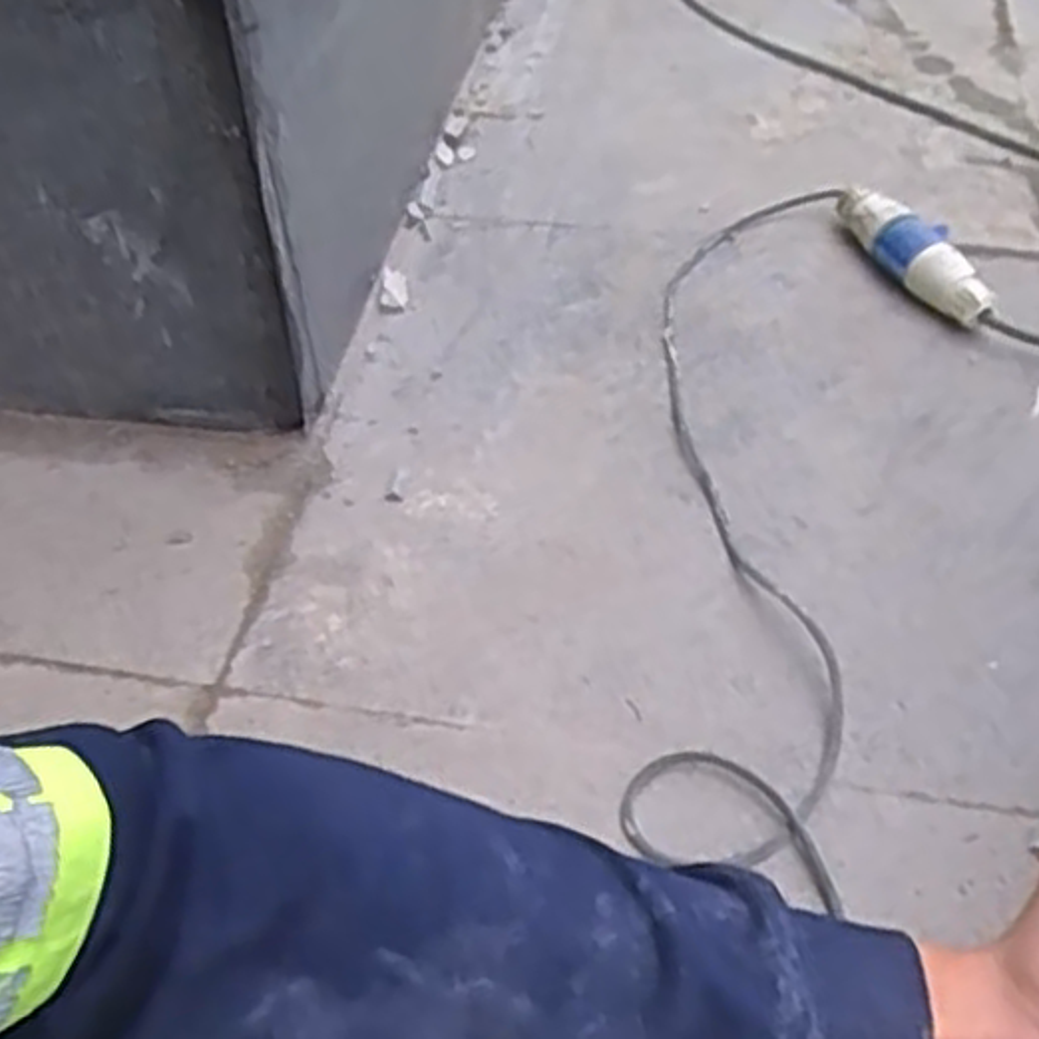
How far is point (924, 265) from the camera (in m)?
1.085
